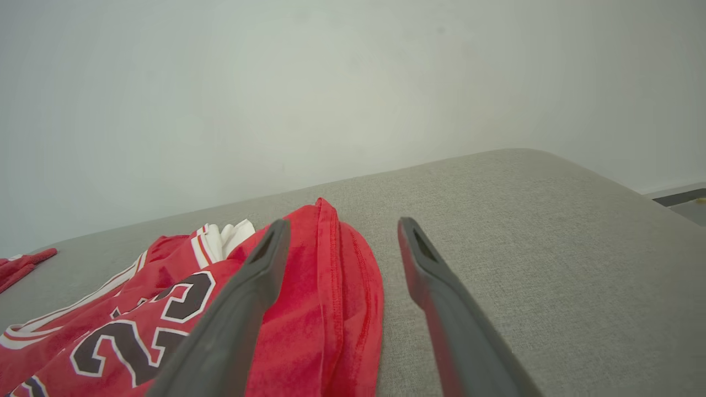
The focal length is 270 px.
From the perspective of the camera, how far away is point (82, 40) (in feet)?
1.59

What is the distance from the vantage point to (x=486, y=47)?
51.3cm

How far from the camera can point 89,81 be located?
51.9cm

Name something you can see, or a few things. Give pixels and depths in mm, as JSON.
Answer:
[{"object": "jersey", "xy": [166, 320], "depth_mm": 204}]

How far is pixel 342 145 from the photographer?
60.0 centimetres

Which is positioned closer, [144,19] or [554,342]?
[554,342]

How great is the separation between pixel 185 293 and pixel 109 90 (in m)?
0.58

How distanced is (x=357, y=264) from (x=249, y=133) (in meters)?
0.47

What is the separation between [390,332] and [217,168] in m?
0.57

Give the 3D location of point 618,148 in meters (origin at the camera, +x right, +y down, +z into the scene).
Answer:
(0.614, -0.164, 0.604)

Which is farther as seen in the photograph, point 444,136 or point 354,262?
point 444,136

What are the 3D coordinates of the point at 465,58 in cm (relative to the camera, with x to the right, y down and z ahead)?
(21.8, -31.6, 52.2)

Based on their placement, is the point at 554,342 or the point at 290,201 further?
the point at 290,201

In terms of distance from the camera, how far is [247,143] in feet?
1.93

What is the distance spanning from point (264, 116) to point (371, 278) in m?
0.47

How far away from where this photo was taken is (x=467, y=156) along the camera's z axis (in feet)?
1.56

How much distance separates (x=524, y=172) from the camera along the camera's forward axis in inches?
14.80

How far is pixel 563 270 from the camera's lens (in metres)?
0.22
